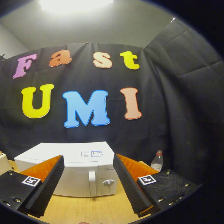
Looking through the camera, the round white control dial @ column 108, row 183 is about 26.7 centimeters away.
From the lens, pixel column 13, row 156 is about 46.3 centimeters away.
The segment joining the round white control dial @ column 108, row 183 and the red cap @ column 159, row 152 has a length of 25.8 centimeters.
